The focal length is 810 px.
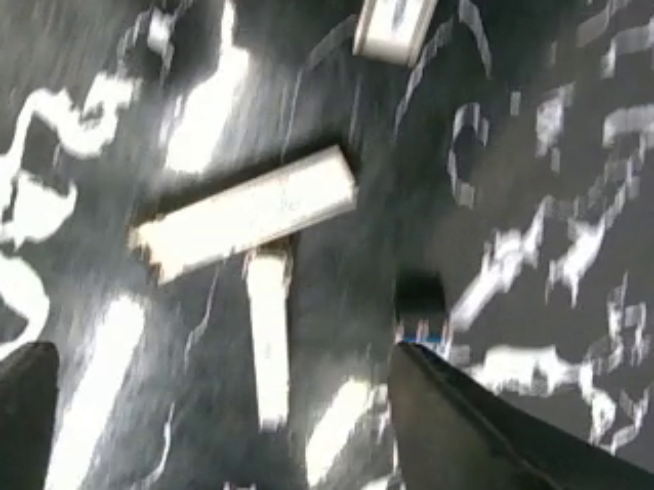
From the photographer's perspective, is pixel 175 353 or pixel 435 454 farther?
pixel 175 353

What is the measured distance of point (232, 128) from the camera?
18.7 centimetres

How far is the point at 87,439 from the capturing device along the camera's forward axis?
250mm

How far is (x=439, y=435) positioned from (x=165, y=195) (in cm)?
10.7

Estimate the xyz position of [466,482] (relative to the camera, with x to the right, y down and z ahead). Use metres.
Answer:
(0.017, 0.030, 0.103)

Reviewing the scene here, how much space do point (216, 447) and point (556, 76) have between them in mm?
149

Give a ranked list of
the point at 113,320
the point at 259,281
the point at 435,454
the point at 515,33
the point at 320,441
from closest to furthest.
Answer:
1. the point at 435,454
2. the point at 515,33
3. the point at 259,281
4. the point at 113,320
5. the point at 320,441

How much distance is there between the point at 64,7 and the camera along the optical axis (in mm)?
171

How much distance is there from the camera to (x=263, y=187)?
18.7cm

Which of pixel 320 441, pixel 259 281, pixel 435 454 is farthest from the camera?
pixel 320 441

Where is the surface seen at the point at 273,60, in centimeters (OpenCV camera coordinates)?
(-1.2, -4.1, 17.7)

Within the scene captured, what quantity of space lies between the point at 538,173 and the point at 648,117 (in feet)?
0.084

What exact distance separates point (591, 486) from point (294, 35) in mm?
119

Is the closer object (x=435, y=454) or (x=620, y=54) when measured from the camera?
(x=435, y=454)

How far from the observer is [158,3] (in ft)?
0.558

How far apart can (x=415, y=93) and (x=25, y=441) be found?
11.1 cm

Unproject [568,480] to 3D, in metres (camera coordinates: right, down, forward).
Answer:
(0.025, 0.024, 0.086)

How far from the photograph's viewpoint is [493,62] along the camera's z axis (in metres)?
0.177

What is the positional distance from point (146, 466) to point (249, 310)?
0.077 m

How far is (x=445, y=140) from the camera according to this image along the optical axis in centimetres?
18.8

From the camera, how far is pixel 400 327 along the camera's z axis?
21.0 centimetres

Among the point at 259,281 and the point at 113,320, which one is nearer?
the point at 259,281

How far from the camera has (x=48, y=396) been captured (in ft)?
0.451
